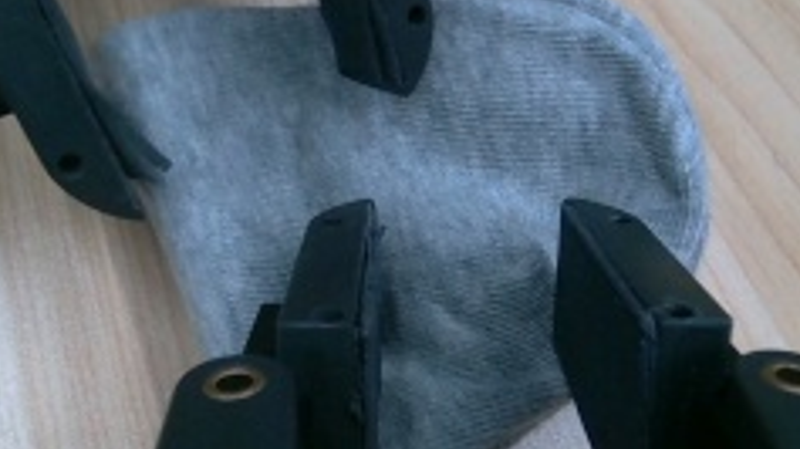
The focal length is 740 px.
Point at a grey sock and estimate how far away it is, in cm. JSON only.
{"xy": [545, 116], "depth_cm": 10.3}
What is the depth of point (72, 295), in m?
0.11
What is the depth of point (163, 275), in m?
0.12
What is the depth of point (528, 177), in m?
0.10
